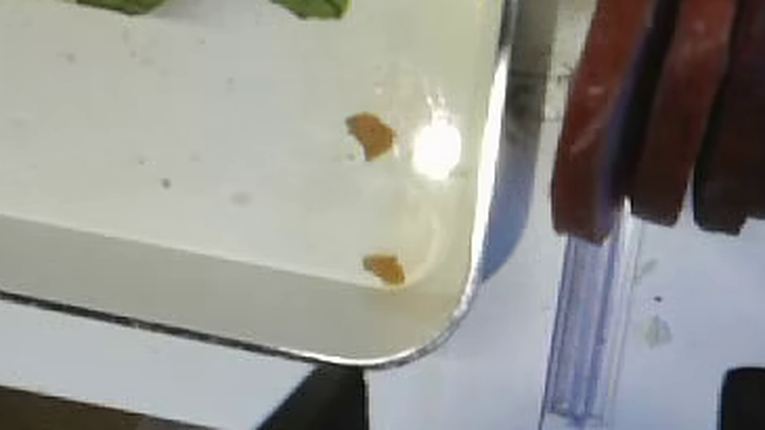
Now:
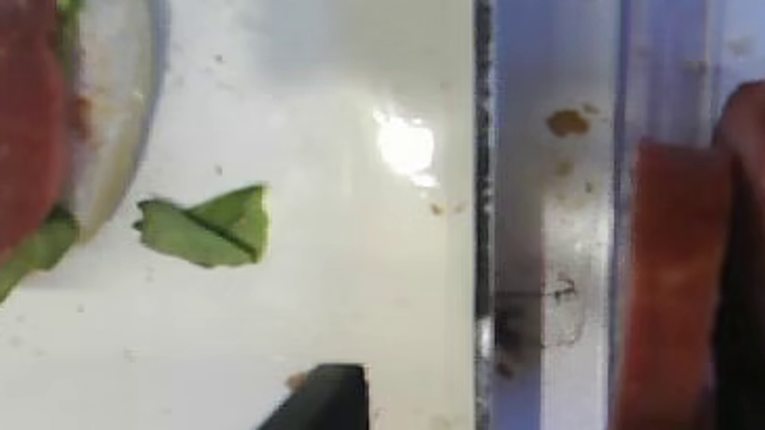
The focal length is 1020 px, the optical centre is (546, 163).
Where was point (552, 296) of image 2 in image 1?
[555, 79]
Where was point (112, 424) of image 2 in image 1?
[208, 138]
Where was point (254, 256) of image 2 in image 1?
[338, 14]
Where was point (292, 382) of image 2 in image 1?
[350, 121]
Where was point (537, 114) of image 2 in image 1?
out of view
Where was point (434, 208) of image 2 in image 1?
out of view
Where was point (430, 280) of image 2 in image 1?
[466, 49]
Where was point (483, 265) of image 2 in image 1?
[508, 10]
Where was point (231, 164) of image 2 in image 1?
out of view
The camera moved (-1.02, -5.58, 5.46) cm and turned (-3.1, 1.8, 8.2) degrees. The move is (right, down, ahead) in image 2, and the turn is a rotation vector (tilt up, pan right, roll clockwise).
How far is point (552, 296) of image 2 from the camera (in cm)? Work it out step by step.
Same point in image 1: (555, 79)
Lens distortion: small
Without the rotation = (555, 79) rotated by (3.1, -1.8, -8.2) degrees = (507, 25)
Parallax in y = 25 - 296 = -271 px
Pixels from centre = 25 - 163 = -138 px
Depth = (focal length * move down - pixels from centre * move ahead) / parallax = (1020 * (-5.58) - (-138) * 5.46) / (-271) = (-5691.6 - (-753.48)) / (-271) = -4938.12 / (-271) = 18.2 cm
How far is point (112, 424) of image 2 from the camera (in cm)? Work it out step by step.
Same point in image 1: (208, 138)
Lens distortion: small
Without the rotation = (208, 138) rotated by (3.1, -1.8, -8.2) degrees = (168, 134)
Parallax in y = 134 - 424 = -290 px
Pixels from centre = 134 - 163 = -29 px
Depth = (focal length * move down - pixels from centre * move ahead) / parallax = (1020 * (-5.58) - (-29) * 5.46) / (-290) = (-5691.6 - (-158.34)) / (-290) = -5533.26 / (-290) = 19.1 cm
